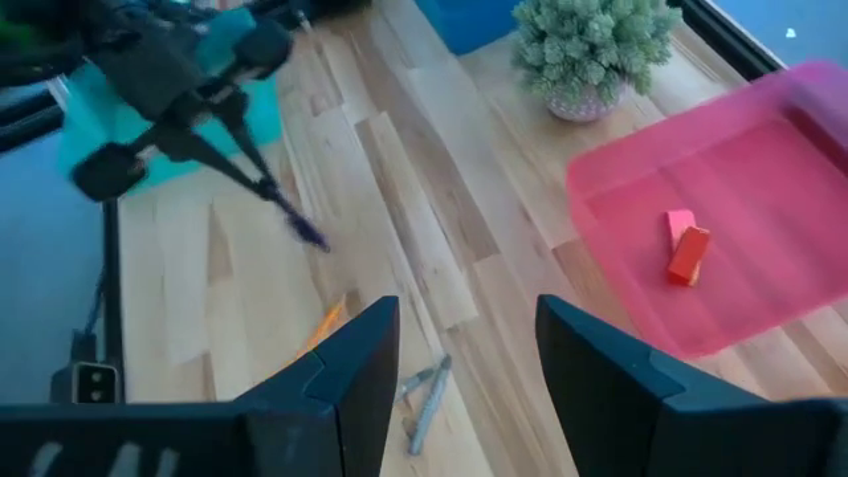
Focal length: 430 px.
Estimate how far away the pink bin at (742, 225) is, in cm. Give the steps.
Actual span ≈ 19.7 cm
Edges: (694, 108), (785, 322)
Apparent span = sqrt((785 - 694)^2 + (322 - 108)^2) = 233 px
Distance = focal length * actual span / apparent span = 430 * 19.7 / 233 = 36.4 cm
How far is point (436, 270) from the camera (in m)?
0.425
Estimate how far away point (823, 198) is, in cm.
38.9
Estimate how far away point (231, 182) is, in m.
0.521
